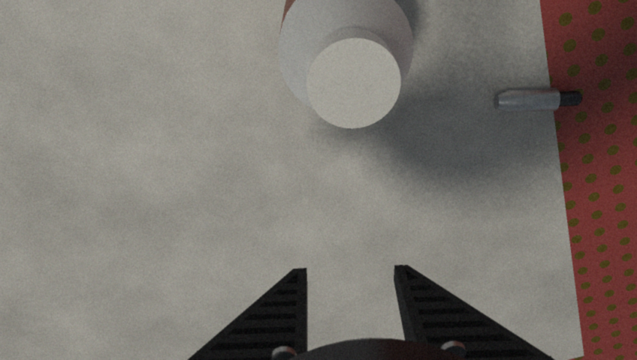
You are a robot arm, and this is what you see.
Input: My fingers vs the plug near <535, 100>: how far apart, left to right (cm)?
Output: 11.2 to the right
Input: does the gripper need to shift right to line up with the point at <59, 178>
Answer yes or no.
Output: No
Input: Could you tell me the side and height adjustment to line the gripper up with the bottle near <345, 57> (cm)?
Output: 0.1 to the left, 5.7 up
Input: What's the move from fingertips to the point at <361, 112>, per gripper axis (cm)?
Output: 0.5 to the right, 3.9 up, 3.5 forward
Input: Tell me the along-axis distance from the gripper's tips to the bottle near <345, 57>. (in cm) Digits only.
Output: 3.4
